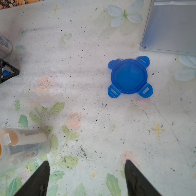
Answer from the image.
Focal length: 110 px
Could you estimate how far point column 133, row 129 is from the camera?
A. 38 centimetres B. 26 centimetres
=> B
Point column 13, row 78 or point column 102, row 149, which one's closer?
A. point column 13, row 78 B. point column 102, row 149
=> B
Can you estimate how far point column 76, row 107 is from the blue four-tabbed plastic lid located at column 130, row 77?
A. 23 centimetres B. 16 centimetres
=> B
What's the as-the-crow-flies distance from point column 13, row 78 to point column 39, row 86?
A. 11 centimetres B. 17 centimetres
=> A
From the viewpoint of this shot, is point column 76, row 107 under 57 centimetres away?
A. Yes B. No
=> A
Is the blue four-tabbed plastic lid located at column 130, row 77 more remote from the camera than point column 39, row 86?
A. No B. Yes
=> A
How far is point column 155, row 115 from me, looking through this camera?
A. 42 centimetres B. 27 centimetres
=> B
